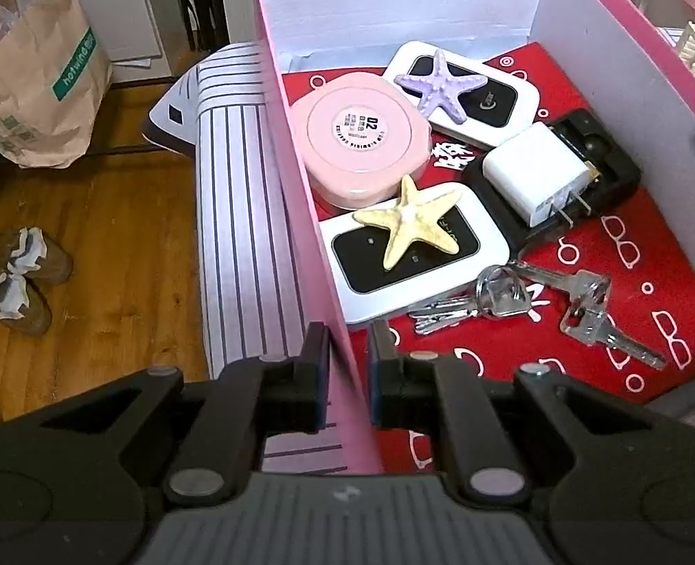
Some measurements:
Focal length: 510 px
Quick one: depth of the spot at pixel (222,552)?
Options: 0.05 metres | 0.03 metres

0.05 metres

Tell me the distance from the camera to the black case near (593,147).
Options: 0.13 metres | 0.26 metres

0.26 metres

I need to know: is the yellow starfish near (408,219) over 0.49 metres from the camera?
Options: Yes | No

No

Which is closest to the camera between the purple starfish near (439,85) and the white plug adapter near (535,171)?
Options: the white plug adapter | the purple starfish

the white plug adapter

quick q: the round pink case near (360,143) under 0.49 metres from the cam?
Options: No | Yes

Yes

Which is closer to the camera if you compare the spot at pixel (53,293) and the striped cloth near (240,174)?
Options: the striped cloth near (240,174) | the spot at pixel (53,293)

the striped cloth near (240,174)

